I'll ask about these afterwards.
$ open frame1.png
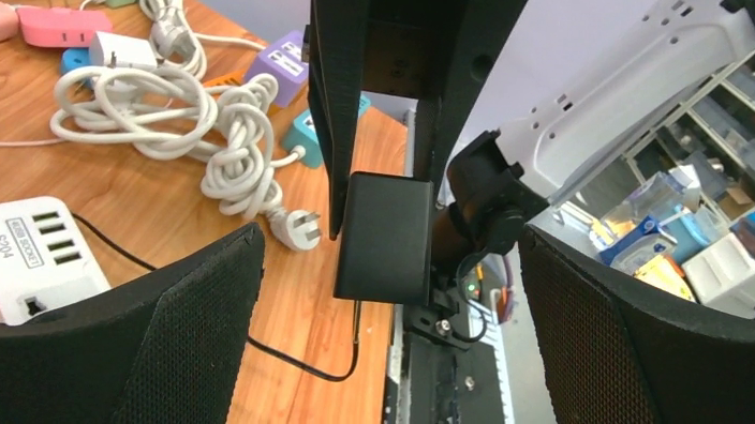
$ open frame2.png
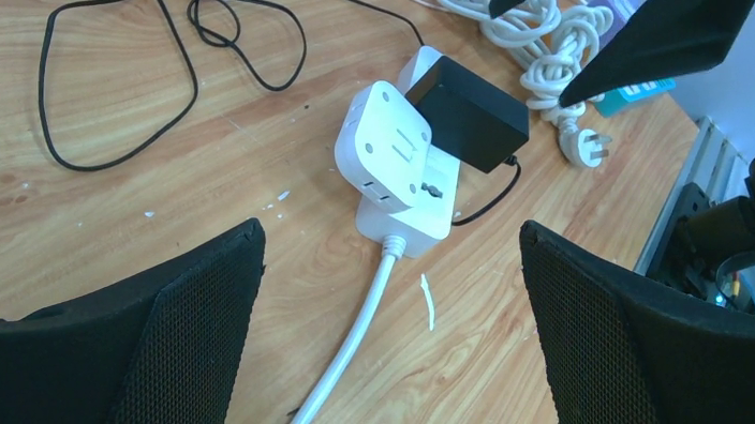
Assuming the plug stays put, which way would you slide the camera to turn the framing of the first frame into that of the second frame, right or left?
Left.
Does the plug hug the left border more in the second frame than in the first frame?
No.
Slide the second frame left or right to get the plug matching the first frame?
Left.
